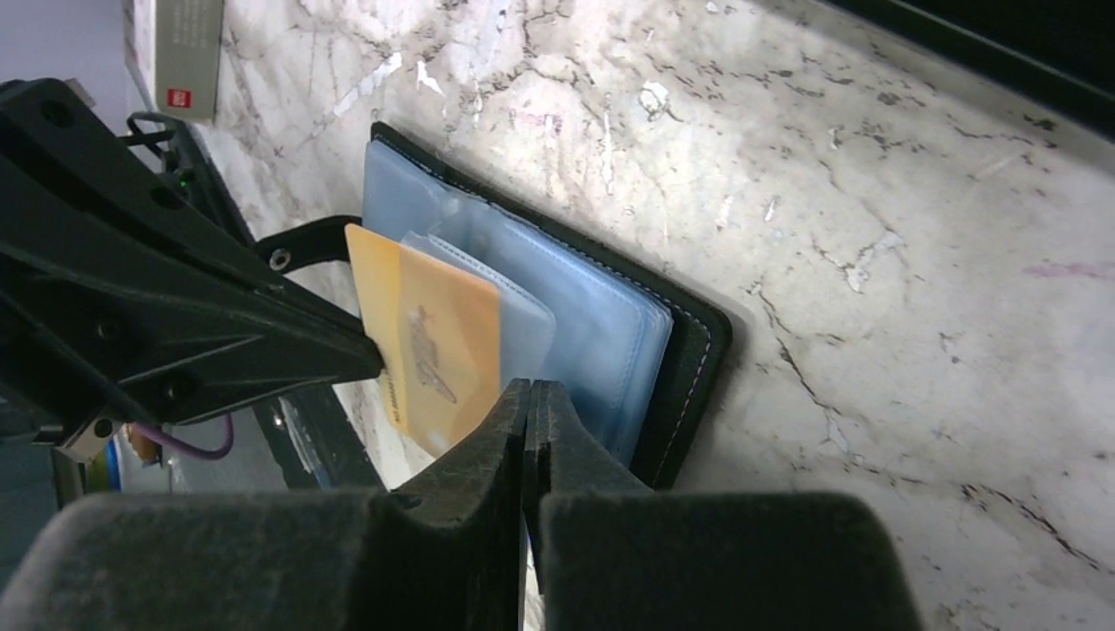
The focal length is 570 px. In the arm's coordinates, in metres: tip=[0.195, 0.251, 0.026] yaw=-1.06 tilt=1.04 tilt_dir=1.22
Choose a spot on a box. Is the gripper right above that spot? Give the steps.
Box: at (172, 26)
Going straight down, the gripper lands at: (577, 378)
Offset right in the image ≈ -0.305 m
Offset up in the image ≈ 0.159 m
Image right, in the arm's axes = (cos(yaw), sin(yaw)) = (cos(-1.06), sin(-1.06)) = (0.489, -0.872)
Image up, in the arm's axes = (-sin(yaw), cos(yaw)) = (0.872, 0.489)
Move = offset right × image right + offset up × image up = -0.305 × (0.489, -0.872) + 0.159 × (0.872, 0.489) = (-0.010, 0.344) m
New position = tip + move = (0.195, 0.251) + (-0.010, 0.344) = (0.185, 0.595) m
Length of the move = √((-0.010)² + 0.344²) = 0.344 m
Lined up (within 0.02 m)? 0.344 ≥ 0.02, so no
